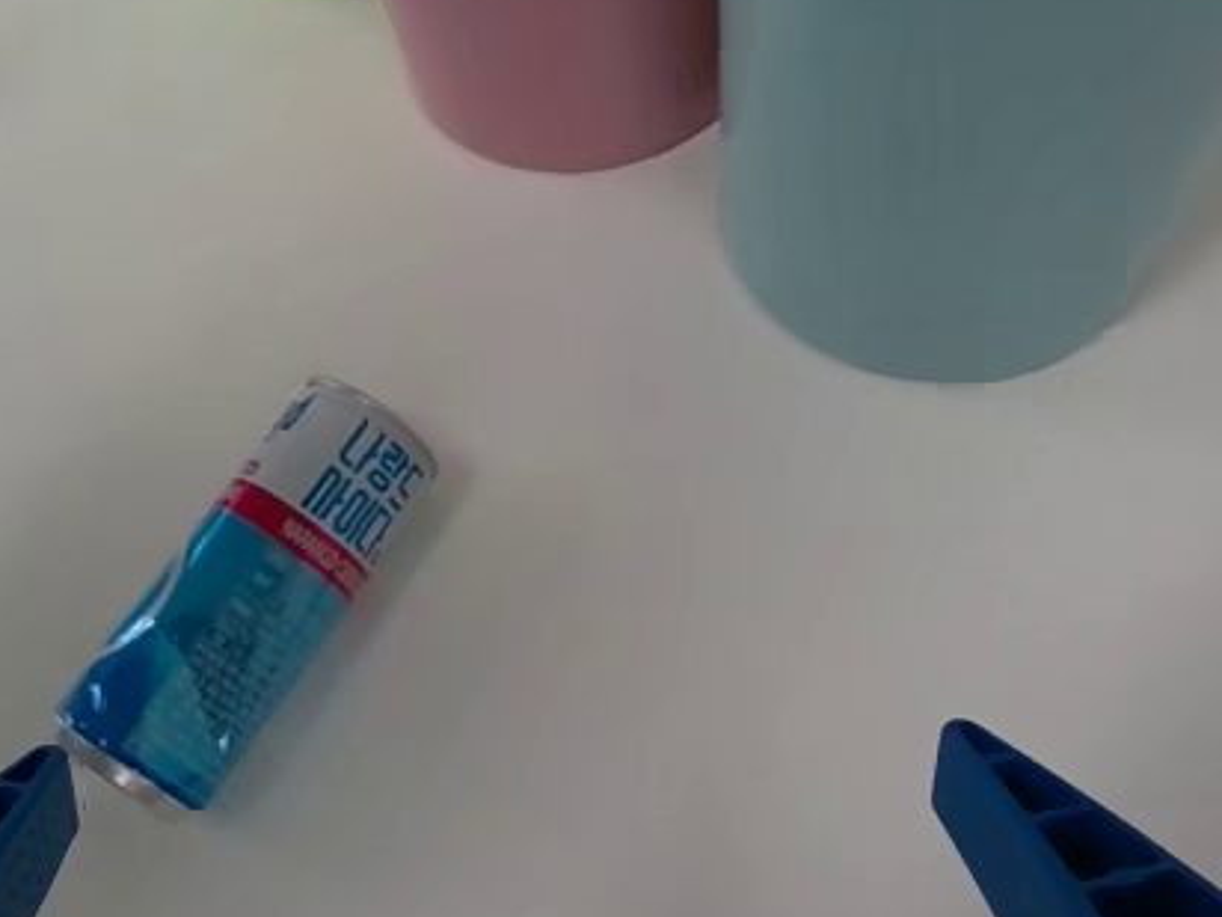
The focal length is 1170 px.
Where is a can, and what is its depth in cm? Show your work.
Location: (197, 672)
Opposite edges: (114, 781), (386, 410)
Span in pixels = √((386 − 114)² + (781 − 410)²) = 460 px
Actual span ≈ 13.1 cm
Depth = focal length × actual span ÷ span in pixels = 1170 × 13.1 ÷ 460 = 33.3 cm
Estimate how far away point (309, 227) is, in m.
0.468
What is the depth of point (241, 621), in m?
0.337
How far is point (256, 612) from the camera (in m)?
0.339
